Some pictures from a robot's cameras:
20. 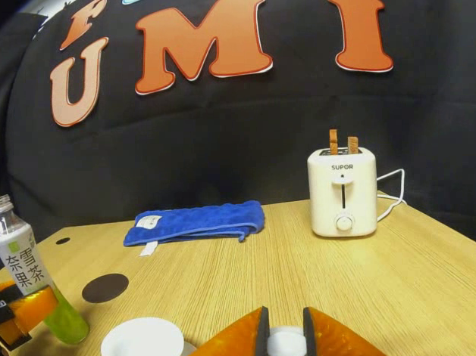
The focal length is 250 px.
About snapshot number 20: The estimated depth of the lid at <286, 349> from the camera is 96 millimetres.
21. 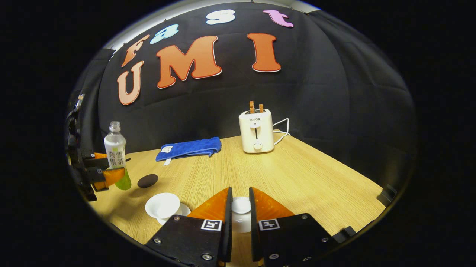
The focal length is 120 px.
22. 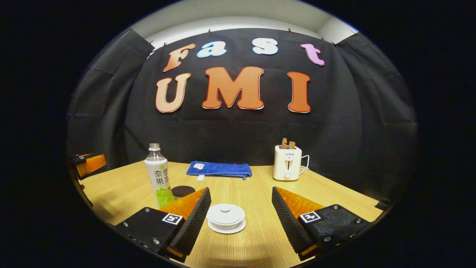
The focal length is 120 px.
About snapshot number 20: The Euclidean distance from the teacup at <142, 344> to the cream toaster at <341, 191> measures 387 millimetres.
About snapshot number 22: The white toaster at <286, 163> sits 489 millimetres from the camera.
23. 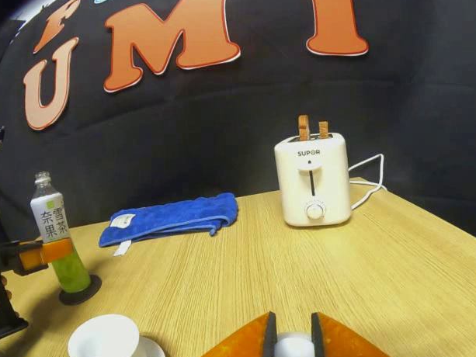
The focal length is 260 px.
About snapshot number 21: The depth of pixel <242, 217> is 98 millimetres.
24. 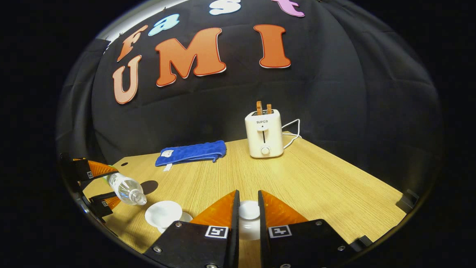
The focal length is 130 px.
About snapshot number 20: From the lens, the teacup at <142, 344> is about 147 millimetres away.
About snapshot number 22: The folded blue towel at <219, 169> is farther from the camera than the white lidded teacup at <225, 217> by 398 millimetres.
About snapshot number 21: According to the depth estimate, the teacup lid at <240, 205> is 116 millimetres from the camera.
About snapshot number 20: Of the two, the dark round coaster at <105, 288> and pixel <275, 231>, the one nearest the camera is the dark round coaster at <105, 288>.
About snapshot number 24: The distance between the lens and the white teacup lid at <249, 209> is 114 millimetres.
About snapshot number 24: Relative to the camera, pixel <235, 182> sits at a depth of 346 millimetres.
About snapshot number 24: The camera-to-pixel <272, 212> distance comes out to 94 millimetres.
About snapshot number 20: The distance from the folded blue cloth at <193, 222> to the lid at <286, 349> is 477 millimetres.
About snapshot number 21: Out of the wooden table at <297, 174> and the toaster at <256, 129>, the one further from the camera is the toaster.
